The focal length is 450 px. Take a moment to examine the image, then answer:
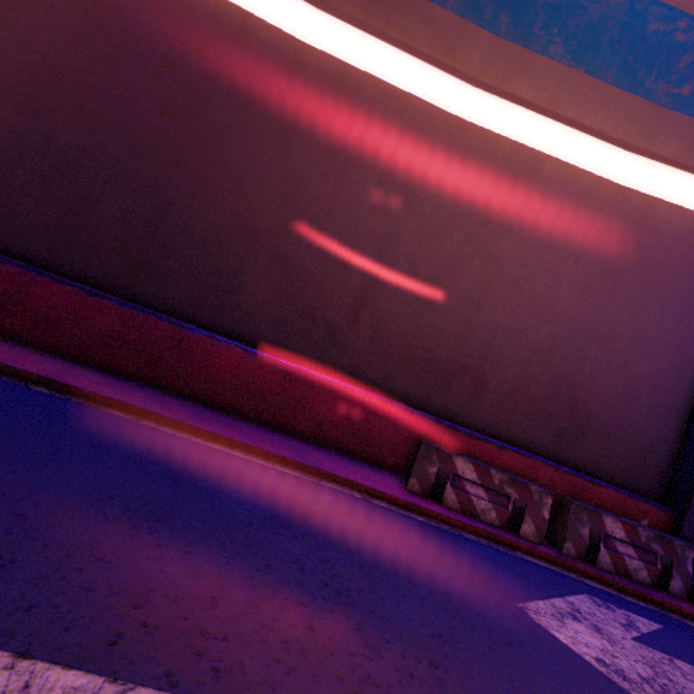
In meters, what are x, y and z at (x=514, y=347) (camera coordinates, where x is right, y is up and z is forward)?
(3.68, 0.01, 9.75)

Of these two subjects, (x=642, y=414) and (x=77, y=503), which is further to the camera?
(x=642, y=414)

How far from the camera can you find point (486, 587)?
5644 millimetres

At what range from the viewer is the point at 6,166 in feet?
27.3

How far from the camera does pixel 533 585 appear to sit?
6283 millimetres

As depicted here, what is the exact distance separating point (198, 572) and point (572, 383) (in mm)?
8596

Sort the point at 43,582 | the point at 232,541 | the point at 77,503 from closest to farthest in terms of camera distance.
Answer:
the point at 43,582
the point at 77,503
the point at 232,541

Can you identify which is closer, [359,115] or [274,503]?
[274,503]

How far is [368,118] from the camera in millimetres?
9417

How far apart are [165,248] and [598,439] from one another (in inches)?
388

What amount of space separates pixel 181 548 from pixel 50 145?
8.14 m

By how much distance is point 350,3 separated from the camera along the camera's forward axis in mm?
8870

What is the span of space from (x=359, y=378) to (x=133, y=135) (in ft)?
21.5

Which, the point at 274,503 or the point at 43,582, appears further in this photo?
the point at 274,503

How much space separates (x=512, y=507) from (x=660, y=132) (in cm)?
850

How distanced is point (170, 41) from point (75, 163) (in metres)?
3.02

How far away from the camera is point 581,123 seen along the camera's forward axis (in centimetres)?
942

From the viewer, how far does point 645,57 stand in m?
8.72

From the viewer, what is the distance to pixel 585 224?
9.76m

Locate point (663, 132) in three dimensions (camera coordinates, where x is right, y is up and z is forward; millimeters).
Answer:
(6862, 4660, 9255)

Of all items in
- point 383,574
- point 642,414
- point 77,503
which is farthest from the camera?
point 642,414

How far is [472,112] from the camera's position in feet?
32.7

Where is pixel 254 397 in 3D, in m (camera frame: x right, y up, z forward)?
(-1.76, -0.93, 8.85)
